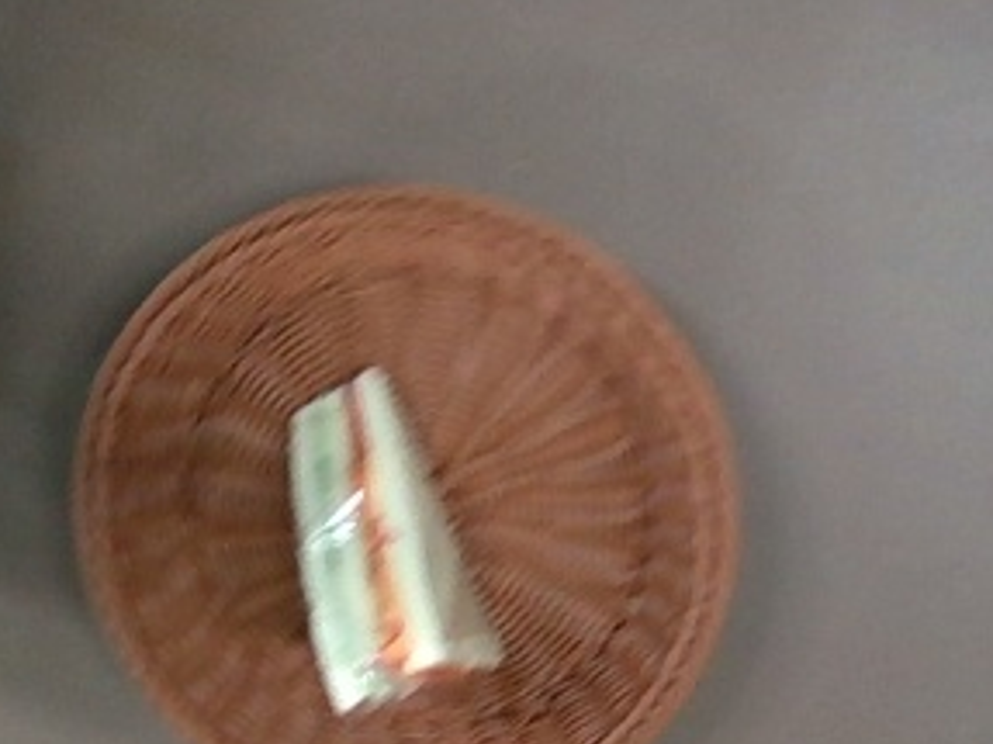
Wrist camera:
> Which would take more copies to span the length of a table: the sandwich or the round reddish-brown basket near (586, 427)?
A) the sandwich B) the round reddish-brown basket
A
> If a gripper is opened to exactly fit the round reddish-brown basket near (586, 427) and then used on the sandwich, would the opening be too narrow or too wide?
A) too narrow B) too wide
B
